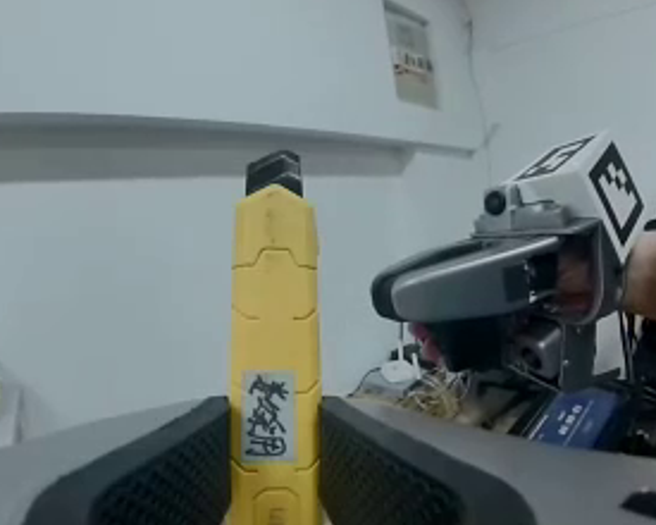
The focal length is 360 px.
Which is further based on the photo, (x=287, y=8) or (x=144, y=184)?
(x=287, y=8)

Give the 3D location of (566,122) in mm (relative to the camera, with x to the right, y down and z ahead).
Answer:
(1339, -728, 1762)

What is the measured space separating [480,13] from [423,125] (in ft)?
3.429

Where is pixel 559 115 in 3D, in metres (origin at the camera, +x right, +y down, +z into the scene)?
(1.311, -0.774, 1.778)

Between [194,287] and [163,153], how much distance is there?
43.2 centimetres

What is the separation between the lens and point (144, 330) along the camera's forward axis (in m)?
0.980

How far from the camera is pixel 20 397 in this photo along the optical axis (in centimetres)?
70.0

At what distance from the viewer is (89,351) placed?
2.857 feet

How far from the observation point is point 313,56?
1185 millimetres

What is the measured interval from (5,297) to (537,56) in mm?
2633

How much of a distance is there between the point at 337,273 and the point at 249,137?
660 millimetres

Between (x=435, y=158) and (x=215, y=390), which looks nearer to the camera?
(x=215, y=390)

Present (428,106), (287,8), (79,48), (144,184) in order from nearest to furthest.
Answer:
1. (79,48)
2. (144,184)
3. (287,8)
4. (428,106)

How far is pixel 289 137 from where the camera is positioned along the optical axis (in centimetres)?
131.1

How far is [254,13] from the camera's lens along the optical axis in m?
1.003

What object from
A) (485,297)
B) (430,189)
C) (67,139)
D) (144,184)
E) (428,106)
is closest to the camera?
(485,297)

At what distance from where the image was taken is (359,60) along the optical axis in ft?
4.437

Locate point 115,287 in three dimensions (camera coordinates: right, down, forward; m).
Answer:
(-0.599, 0.083, 0.916)

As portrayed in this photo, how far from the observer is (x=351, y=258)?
5.126ft

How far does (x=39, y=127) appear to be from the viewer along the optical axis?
0.724 m

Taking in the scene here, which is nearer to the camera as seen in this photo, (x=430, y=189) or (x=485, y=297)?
(x=485, y=297)

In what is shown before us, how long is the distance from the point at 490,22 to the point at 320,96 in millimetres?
1516

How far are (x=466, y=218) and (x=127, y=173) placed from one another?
74.34 inches
